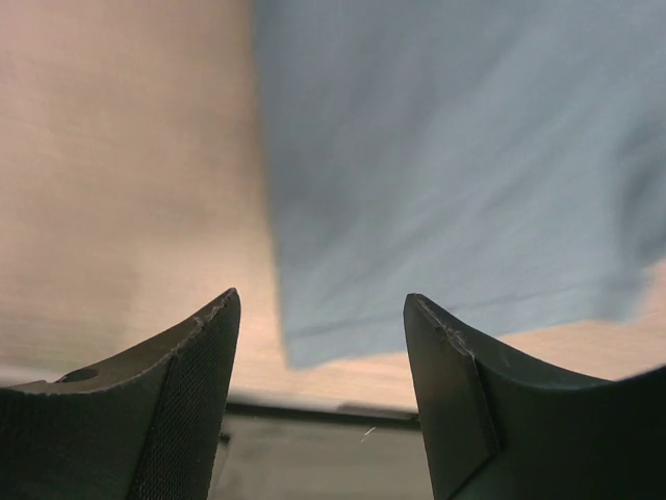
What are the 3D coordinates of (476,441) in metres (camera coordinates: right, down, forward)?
(0.029, 0.038, 0.082)

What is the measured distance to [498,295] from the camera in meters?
0.23

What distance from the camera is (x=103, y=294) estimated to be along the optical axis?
0.18 m

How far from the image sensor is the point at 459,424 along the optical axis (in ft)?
0.30

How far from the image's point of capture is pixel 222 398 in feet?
0.41

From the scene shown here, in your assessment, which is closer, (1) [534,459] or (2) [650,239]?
(1) [534,459]

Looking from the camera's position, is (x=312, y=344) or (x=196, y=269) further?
(x=312, y=344)

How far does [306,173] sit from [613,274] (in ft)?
0.62

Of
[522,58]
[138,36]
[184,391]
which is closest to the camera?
[184,391]

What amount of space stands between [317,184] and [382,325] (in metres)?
0.09

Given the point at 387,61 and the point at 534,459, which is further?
the point at 387,61

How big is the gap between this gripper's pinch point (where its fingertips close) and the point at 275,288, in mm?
54

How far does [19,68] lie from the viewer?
136 mm

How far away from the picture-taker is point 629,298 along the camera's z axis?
246mm

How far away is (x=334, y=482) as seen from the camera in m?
0.28

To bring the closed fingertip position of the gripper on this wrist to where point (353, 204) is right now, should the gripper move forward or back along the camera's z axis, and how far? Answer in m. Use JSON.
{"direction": "forward", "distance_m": 0.034}

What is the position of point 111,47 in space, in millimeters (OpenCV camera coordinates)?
(-76, -70, 138)

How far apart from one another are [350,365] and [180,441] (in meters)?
0.15

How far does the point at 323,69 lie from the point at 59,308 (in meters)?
0.15

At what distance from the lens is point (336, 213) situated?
184mm

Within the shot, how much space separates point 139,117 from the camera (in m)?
0.15

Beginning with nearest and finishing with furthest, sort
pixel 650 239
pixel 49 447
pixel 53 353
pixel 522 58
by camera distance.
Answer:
pixel 49 447 < pixel 522 58 < pixel 53 353 < pixel 650 239

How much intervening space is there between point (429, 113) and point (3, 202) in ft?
0.56

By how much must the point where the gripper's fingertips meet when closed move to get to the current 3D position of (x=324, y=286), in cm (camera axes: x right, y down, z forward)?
(-0.2, -0.1, 5.3)

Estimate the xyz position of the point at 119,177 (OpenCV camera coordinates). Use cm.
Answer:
(-8.4, -2.9, 15.9)

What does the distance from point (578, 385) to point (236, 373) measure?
0.607 ft

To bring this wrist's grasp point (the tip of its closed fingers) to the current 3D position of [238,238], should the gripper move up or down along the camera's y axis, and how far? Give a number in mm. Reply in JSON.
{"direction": "up", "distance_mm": 25}
